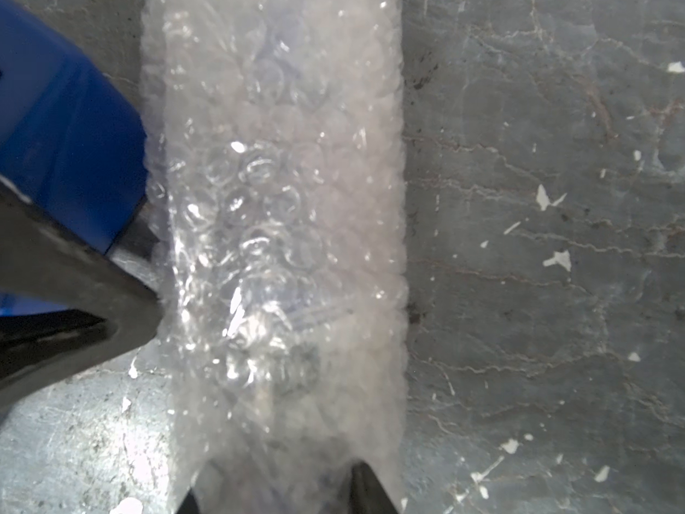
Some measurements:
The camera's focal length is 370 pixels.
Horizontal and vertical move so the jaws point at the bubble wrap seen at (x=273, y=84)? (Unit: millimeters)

5 millimeters to the left and 85 millimeters up

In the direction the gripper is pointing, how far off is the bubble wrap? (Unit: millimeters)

31 millimeters

